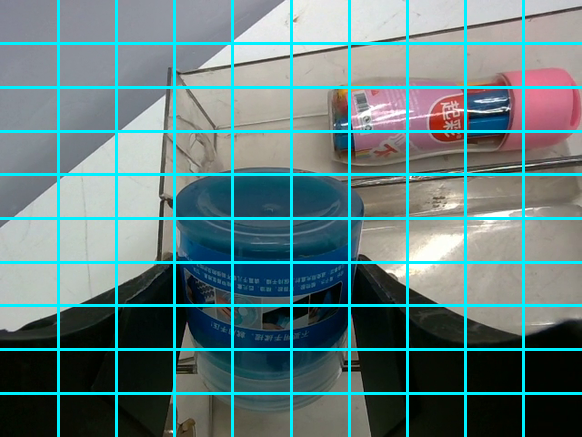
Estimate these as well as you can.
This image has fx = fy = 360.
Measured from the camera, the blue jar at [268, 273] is 96 millimeters away.
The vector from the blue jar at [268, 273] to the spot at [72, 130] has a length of 241 millimeters.
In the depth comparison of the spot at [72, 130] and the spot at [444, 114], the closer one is the spot at [444, 114].
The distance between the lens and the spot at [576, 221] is 198 millimeters.
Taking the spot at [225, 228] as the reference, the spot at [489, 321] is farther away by 94 millimeters.
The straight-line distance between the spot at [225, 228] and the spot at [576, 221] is 206 millimeters.
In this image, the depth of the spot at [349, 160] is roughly 213 millimeters.
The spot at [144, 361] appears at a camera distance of 97 millimeters.
